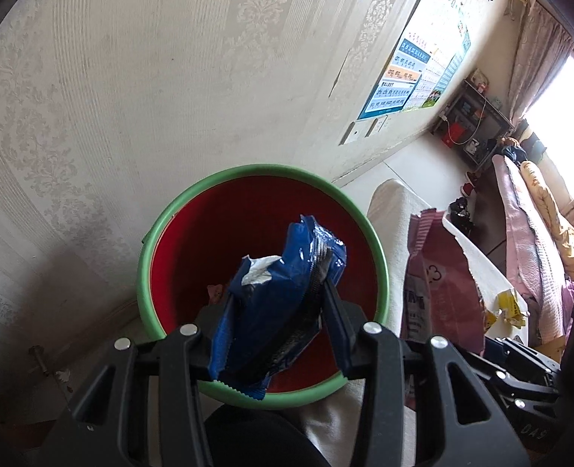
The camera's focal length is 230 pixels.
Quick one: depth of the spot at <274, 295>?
Around 9.8 cm
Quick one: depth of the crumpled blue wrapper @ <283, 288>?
Around 9.8 cm
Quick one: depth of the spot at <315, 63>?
Around 30.1 cm
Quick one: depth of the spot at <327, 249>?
Around 11.8 cm
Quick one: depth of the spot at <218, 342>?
Around 7.5 cm
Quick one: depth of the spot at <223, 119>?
Around 28.4 cm
